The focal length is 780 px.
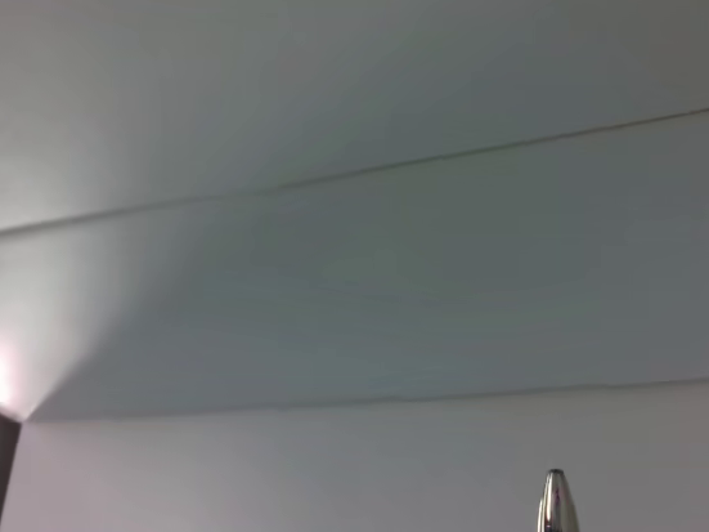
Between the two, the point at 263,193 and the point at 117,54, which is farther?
the point at 263,193

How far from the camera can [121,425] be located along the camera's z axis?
1.041 meters

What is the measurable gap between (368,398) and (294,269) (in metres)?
0.291

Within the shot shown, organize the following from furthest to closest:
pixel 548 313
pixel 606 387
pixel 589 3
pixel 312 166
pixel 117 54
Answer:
pixel 606 387 → pixel 548 313 → pixel 312 166 → pixel 117 54 → pixel 589 3

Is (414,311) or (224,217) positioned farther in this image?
(414,311)

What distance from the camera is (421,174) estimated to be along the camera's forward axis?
0.519m

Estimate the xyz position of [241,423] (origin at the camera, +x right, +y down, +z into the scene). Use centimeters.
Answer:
(-14.0, 19.4, 96.8)

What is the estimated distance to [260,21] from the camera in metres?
0.415

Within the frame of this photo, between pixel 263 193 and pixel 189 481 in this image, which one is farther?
pixel 189 481

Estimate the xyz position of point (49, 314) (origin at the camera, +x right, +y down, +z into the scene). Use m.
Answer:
(-0.306, 0.049, 0.794)

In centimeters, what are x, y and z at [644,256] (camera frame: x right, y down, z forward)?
(21.7, -0.7, 58.4)

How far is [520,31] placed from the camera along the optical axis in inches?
15.96

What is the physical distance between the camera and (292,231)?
601mm

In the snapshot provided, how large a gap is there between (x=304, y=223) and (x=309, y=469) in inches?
16.21

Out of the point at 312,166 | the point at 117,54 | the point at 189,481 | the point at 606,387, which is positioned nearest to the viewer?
the point at 117,54

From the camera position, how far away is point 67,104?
1.613 ft

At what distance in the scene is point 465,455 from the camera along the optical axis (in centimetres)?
83.6

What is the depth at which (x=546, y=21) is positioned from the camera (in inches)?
15.67

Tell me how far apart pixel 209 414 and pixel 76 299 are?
302 millimetres

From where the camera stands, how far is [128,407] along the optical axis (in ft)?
3.355

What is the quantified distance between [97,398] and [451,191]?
655mm

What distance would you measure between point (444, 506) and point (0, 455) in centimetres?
247.1

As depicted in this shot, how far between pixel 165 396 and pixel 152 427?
7.6cm
